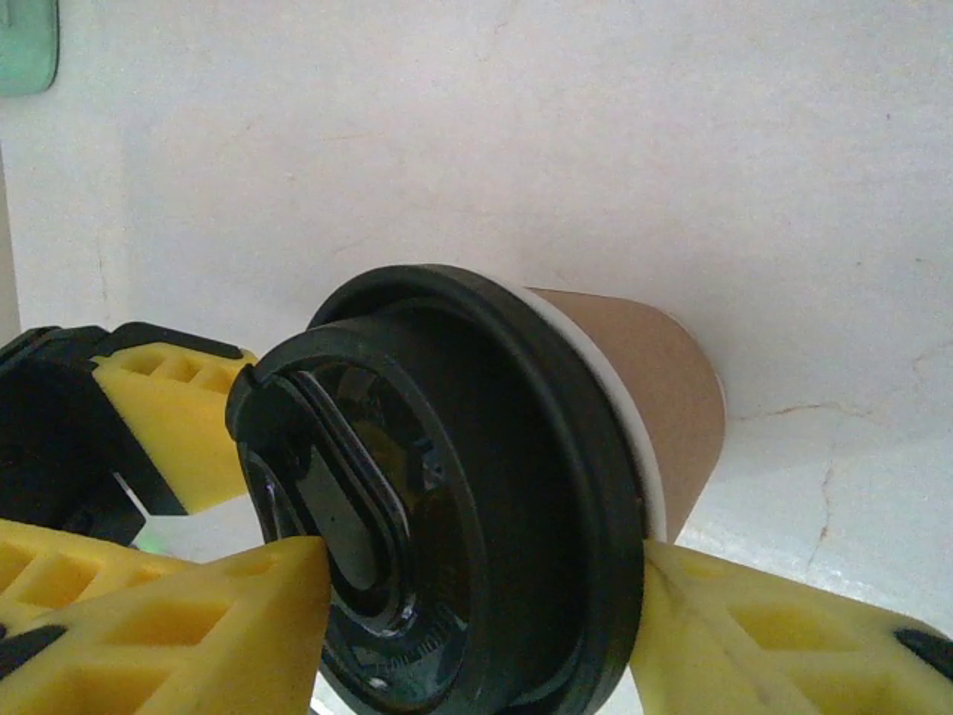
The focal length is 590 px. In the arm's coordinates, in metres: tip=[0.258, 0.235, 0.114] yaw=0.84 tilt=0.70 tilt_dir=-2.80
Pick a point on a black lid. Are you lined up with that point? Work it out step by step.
Black lid: at (428, 431)
Spot straight below the gripper: (482, 566)
Offset right in the picture ≈ -0.002 m
Offset up in the picture ≈ 0.024 m
Picture right, in the arm's axes = (cos(yaw), sin(yaw)) = (cos(0.84), sin(0.84)) = (0.667, 0.745)
Picture up, in the arm's axes = (-sin(yaw), cos(yaw)) = (-0.745, 0.667)
Move = offset right × picture right + offset up × picture up = -0.002 × (0.667, 0.745) + 0.024 × (-0.745, 0.667) = (-0.019, 0.015) m
Target = tip + move = (0.258, 0.235) + (-0.019, 0.015) = (0.239, 0.250) m
Distance to move = √((-0.019)² + 0.015²) = 0.024 m
Lined up (within 0.02 m)? 0.024 ≥ 0.02, so no
